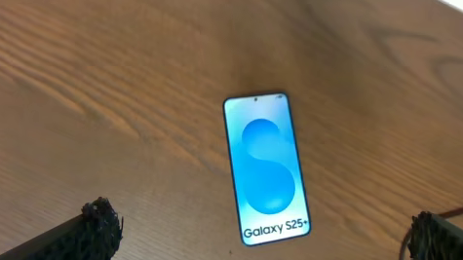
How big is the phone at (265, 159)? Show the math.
Physical span ≈ 15.4 cm
Opposite edges: (257, 96), (276, 240)
Span in pixels = √((276 - 257)² + (240 - 96)²) = 145 px
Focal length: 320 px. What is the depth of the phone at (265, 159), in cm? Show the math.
Distance = focal length × physical span / span in pixels = 320 × 15.4 / 145 = 34.0 cm
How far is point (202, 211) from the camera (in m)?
0.32
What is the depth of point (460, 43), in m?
0.44
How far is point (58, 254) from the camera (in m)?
0.07
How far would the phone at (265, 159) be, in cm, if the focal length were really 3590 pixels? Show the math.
Distance = focal length × physical span / span in pixels = 3590 × 15.4 / 145 = 381.3 cm
